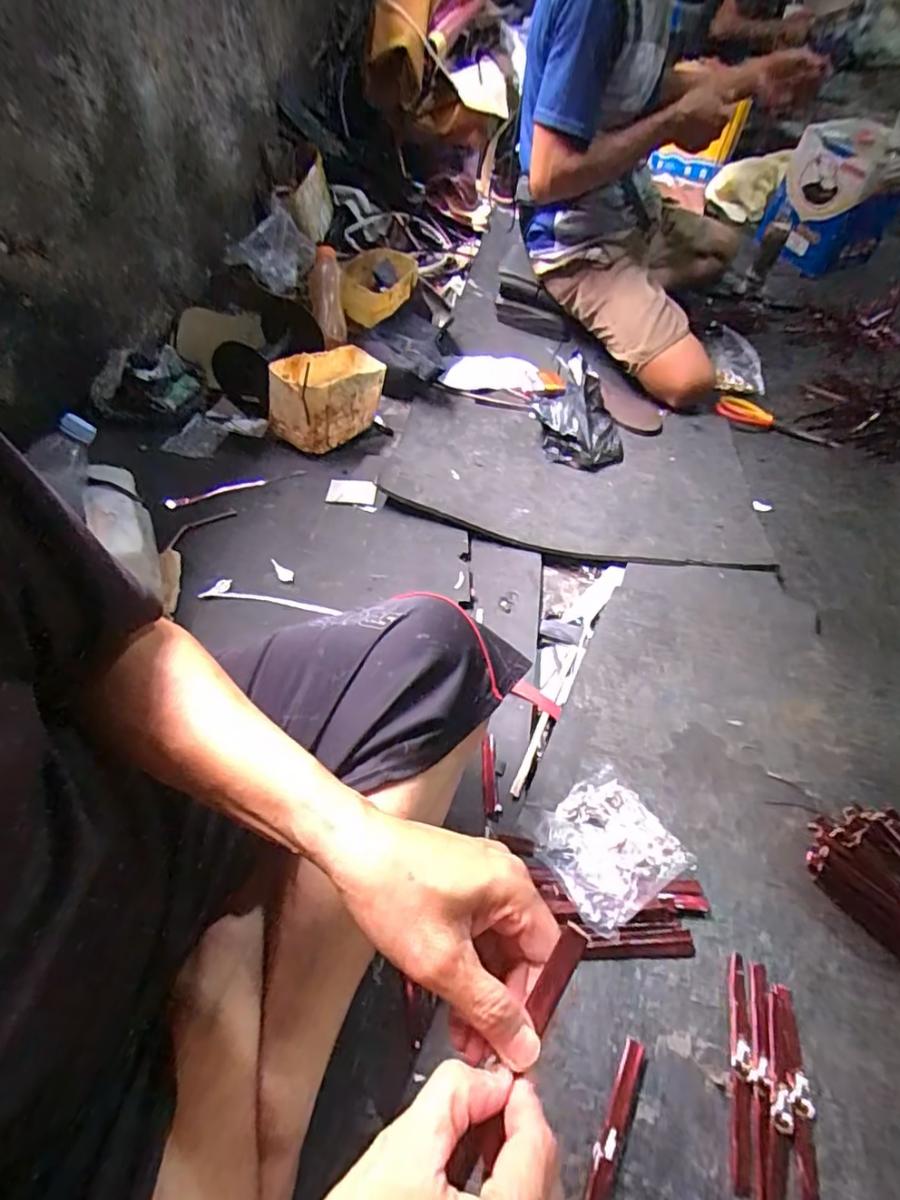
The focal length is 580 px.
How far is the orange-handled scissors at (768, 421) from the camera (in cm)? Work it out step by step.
Edges: (715, 411), (836, 443)
Actual span parallel to the image plane ~ 25.0 cm
Span in the image = sqrt((836 - 715)**2 + (443 - 411)**2) = 125 px
Distance = focal length * actual span / span in the image = 580 * 25.0 / 125 = 116.0 cm
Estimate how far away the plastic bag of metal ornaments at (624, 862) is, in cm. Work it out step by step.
Edges: (564, 798), (649, 904)
Actual span parallel to the image plane ~ 12.8 cm
Span in the image = sqrt((649 - 564)**2 + (904 - 798)**2) = 136 px
Distance = focal length * actual span / span in the image = 580 * 12.8 / 136 = 54.6 cm
